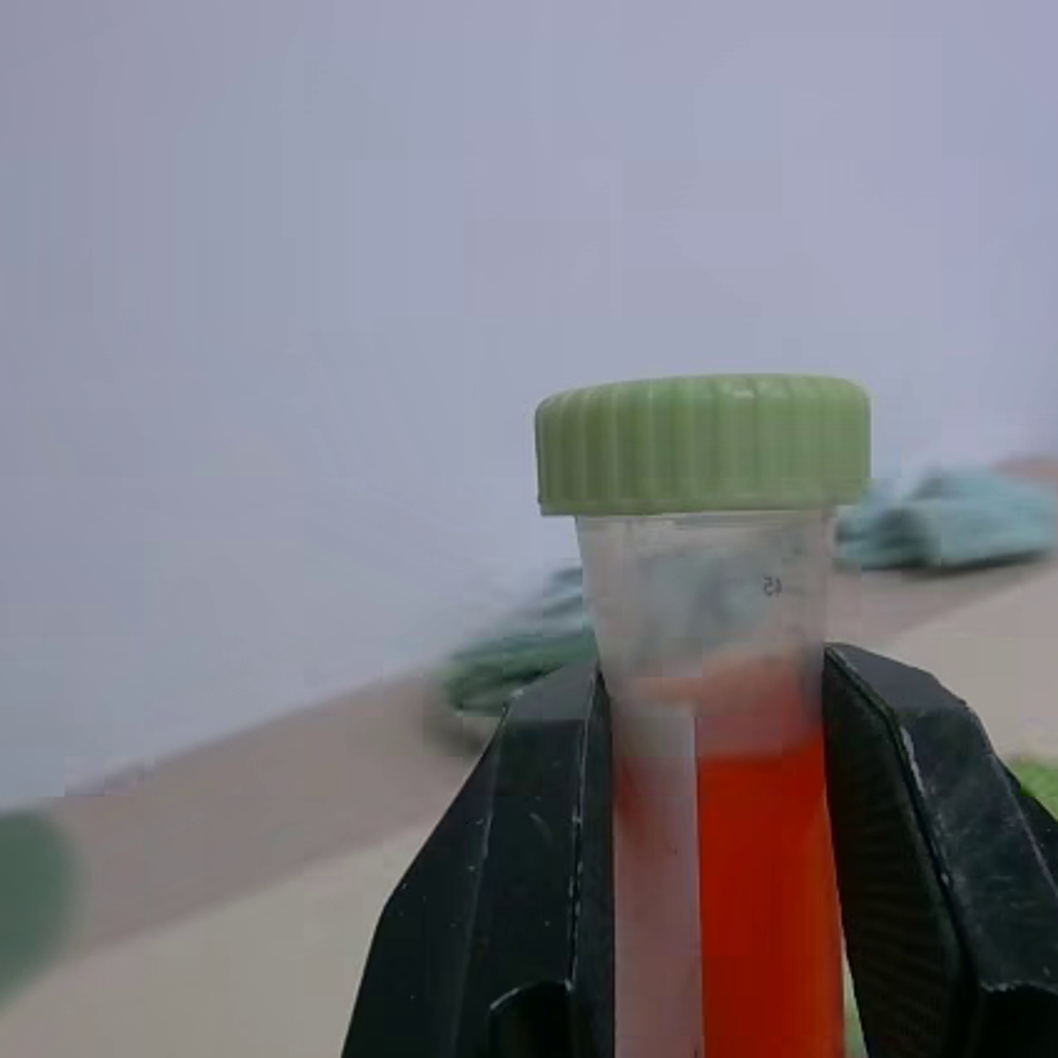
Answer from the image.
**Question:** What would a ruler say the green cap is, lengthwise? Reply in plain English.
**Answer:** The span of the green cap along its longest direction is 3.2 centimetres.

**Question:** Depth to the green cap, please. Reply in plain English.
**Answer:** The green cap has a depth from the camera of 8.4 centimetres.

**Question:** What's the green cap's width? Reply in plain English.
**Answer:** To fit around the green cap, the fingers should spread 1.1 centimetres.

